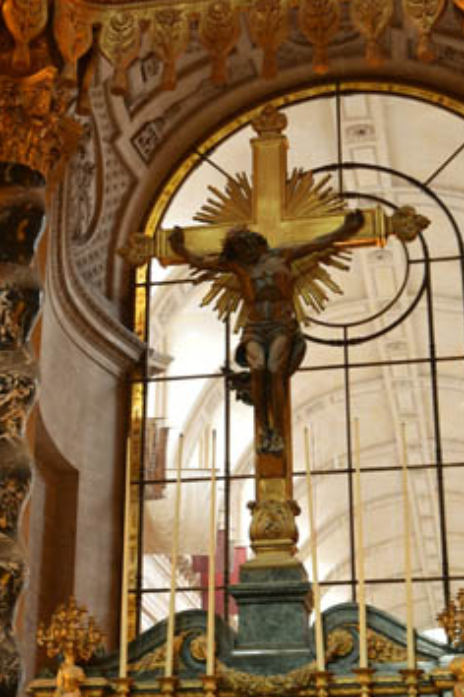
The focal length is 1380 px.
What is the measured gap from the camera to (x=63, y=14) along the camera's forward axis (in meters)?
9.07

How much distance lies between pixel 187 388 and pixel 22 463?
740cm

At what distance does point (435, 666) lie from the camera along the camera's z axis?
23.7 feet

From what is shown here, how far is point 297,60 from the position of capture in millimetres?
15842

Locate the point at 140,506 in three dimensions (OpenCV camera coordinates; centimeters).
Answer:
(-94, 163, 1408)

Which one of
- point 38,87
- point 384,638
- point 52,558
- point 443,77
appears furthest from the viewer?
point 443,77

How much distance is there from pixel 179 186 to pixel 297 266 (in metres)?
7.53

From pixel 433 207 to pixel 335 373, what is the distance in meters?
2.26

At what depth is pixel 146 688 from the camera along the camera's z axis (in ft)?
24.3

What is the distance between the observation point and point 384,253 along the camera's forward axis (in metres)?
17.0

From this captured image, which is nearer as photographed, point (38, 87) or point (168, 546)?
point (38, 87)

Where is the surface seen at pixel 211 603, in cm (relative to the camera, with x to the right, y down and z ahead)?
(-11, 139, 747)

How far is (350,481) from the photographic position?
16.2 m

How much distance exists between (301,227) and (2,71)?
91.5 inches

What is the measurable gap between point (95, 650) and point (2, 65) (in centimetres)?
389

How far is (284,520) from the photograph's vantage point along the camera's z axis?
7.82 meters

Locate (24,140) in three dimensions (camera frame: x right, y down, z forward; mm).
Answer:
(-1345, -1341, 8968)

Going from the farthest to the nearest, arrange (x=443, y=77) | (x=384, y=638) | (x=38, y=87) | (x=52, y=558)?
(x=443, y=77), (x=52, y=558), (x=38, y=87), (x=384, y=638)

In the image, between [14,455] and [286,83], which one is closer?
[14,455]

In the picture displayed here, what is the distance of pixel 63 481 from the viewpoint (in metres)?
13.4

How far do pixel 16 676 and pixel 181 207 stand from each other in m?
8.82

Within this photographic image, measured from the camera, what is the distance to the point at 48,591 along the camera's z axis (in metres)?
12.8

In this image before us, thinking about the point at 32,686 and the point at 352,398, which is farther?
the point at 352,398
